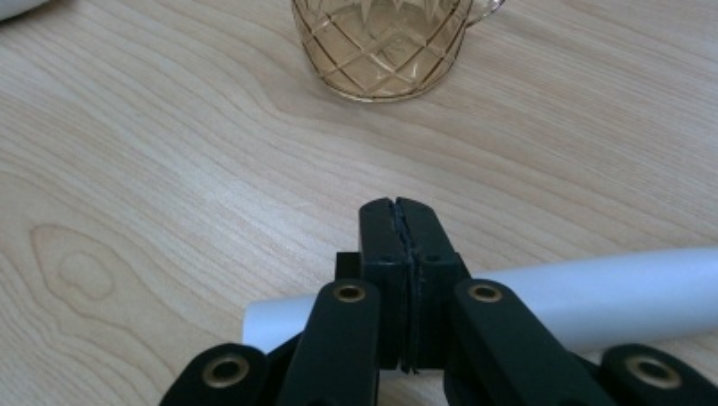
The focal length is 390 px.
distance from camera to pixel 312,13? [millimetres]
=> 138 millimetres
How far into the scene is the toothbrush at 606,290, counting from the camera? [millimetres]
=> 88 millimetres
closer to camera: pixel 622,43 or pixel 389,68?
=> pixel 389,68
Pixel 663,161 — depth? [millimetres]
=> 144 millimetres
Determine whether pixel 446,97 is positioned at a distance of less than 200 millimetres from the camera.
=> yep
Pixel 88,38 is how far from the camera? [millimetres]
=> 195 millimetres
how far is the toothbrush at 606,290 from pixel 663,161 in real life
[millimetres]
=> 88 millimetres
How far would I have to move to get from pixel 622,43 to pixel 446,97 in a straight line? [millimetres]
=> 87 millimetres
